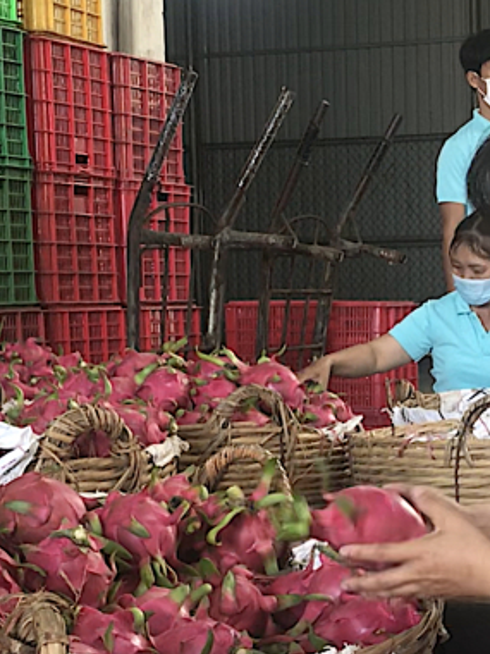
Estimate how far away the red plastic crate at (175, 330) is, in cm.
524.2
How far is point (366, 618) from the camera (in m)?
1.521
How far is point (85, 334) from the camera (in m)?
5.086
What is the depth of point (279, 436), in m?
2.688
